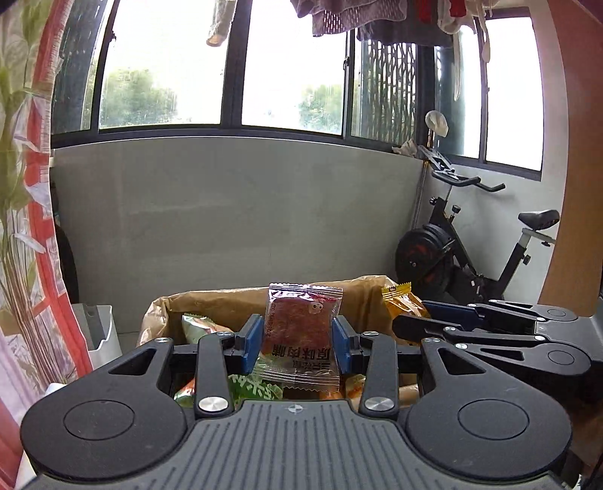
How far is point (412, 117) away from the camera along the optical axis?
1.937 metres

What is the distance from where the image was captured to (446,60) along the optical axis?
1633mm

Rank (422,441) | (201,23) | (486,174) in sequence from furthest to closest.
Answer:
(486,174) → (201,23) → (422,441)

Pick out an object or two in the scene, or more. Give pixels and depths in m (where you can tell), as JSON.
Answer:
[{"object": "red patterned curtain", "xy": [34, 188]}, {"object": "yellow packet", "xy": [401, 305], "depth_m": 0.325}, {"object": "open cardboard box", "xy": [211, 297], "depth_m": 0.321}, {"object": "white bin", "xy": [101, 332], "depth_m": 0.894}, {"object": "exercise bike", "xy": [463, 248]}]

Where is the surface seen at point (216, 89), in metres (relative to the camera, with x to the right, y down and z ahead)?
(-0.424, -0.877, 1.264)

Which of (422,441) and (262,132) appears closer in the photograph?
(422,441)

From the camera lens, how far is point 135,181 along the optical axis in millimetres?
1107

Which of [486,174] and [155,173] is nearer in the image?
[155,173]

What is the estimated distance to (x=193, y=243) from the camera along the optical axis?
4.356 ft

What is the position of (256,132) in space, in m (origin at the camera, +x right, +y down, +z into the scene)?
(-0.215, -0.658, 1.407)

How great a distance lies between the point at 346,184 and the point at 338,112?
48.2 cm

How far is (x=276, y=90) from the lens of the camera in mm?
1411

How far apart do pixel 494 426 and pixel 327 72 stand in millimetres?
1873

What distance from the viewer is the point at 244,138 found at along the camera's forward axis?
4.200 ft

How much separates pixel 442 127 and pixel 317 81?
37.39 inches

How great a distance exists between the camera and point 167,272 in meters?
1.309

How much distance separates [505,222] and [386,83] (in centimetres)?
131.0

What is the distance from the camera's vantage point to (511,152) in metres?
1.336
